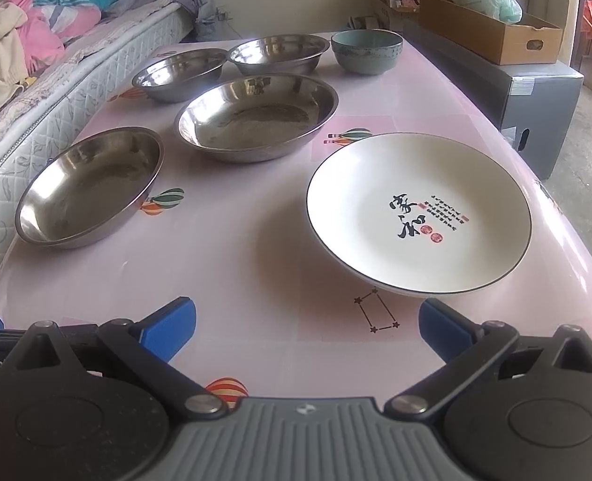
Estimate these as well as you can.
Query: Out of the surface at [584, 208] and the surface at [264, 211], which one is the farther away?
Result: the surface at [584, 208]
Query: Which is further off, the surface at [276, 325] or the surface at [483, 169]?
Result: the surface at [483, 169]
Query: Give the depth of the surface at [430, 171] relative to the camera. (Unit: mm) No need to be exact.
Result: 314 mm
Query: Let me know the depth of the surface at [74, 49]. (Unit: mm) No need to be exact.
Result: 888 mm
